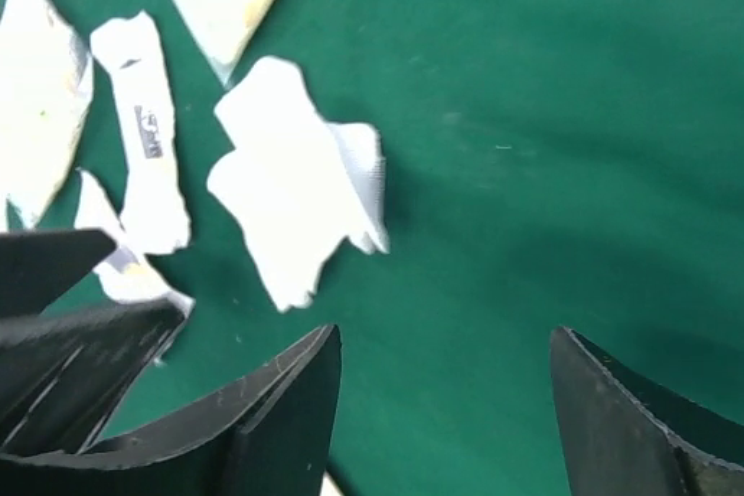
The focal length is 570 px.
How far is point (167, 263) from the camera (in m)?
0.293
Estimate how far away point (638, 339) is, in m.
0.166
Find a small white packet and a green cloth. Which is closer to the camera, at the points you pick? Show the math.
Small white packet: pixel (126, 45), depth ~ 27.2 cm
Green cloth: pixel (635, 114), depth ~ 15.5 cm
Compare the depths: 15.5 < 27.2
Answer: green cloth
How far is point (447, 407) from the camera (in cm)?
21.0
